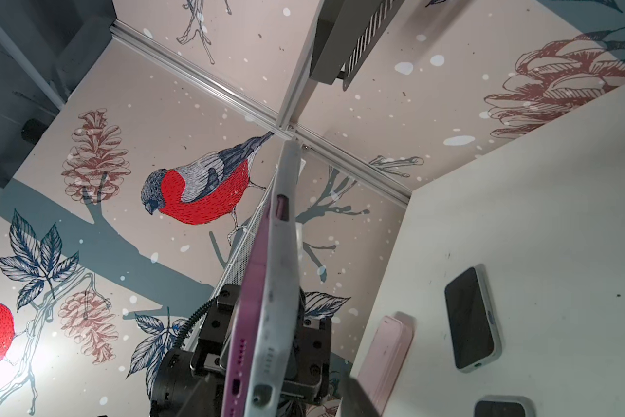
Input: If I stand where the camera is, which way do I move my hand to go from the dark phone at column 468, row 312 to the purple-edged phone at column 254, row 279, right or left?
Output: left
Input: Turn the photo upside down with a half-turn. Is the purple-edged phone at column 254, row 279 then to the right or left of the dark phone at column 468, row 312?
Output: right
